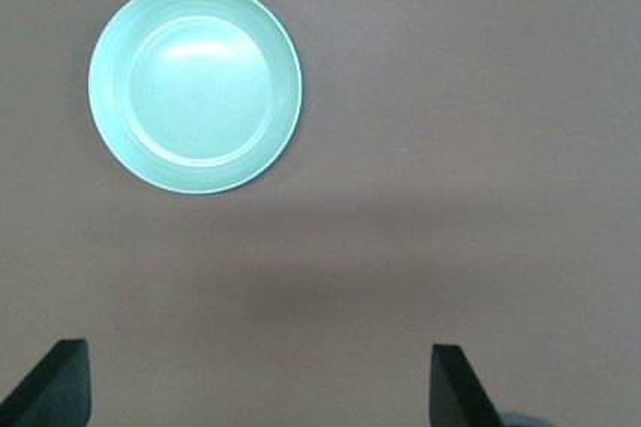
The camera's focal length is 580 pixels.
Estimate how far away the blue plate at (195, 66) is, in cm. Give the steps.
Physical span ≈ 19.7 cm
Edges: (89, 86), (300, 86)
Apparent span = 300 − 89 = 211 px
Distance from the camera = focal length × physical span ÷ apparent span = 580 × 19.7 ÷ 211 = 54.2 cm
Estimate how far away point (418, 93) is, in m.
0.565
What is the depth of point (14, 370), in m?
0.587
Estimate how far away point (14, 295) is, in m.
0.581
